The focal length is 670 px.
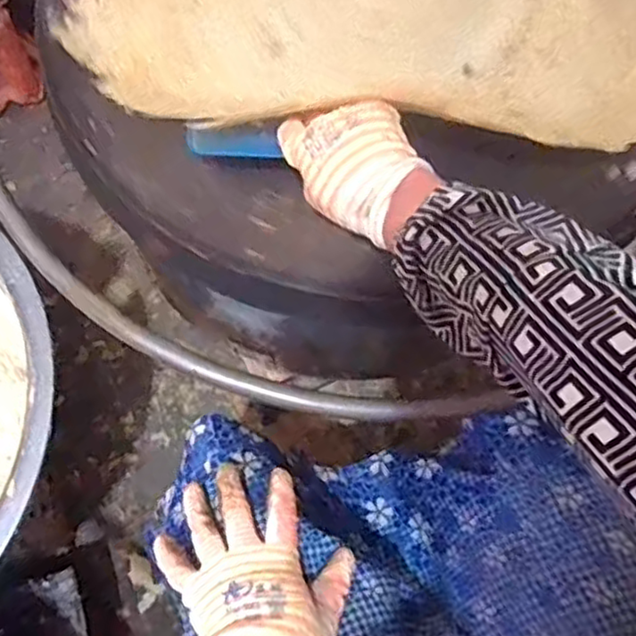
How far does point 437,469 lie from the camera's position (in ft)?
2.049

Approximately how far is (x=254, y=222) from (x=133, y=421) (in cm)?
57.1

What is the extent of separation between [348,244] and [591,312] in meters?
0.230

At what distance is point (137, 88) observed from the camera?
56.8cm

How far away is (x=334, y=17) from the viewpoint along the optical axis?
2.058ft

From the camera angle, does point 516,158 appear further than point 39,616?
No

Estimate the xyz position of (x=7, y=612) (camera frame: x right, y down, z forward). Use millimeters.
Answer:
(-370, 346, 788)

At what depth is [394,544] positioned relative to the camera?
64.2 centimetres

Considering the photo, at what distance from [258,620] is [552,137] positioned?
1.453 feet

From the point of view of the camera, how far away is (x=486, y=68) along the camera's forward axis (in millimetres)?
618

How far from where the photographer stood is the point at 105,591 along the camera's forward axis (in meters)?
0.923

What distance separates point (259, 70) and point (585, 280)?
0.372m

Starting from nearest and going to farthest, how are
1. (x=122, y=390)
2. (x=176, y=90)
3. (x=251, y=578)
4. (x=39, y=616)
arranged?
(x=251, y=578) < (x=176, y=90) < (x=39, y=616) < (x=122, y=390)

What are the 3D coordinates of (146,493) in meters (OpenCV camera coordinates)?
(-0.259, 0.259, 1.001)

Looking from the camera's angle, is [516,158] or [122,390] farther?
[122,390]

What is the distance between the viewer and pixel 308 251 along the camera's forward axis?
0.542 metres

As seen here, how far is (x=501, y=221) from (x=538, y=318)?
0.241ft

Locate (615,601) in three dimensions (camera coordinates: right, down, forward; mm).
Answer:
(202, 193, 503)

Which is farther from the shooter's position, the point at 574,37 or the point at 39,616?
the point at 39,616

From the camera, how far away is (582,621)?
0.505 metres

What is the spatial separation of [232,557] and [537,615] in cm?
22.4

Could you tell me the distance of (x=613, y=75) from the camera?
61.4 cm

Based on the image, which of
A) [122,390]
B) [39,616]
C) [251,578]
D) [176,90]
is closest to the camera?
[251,578]
